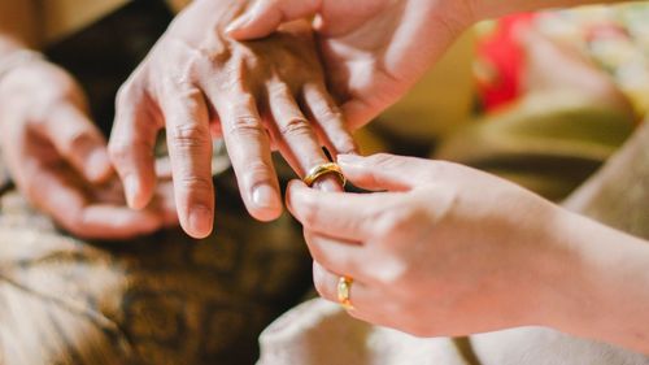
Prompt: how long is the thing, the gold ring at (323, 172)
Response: roughly 2.0 centimeters

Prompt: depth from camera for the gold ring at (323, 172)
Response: roughly 53.2 centimeters

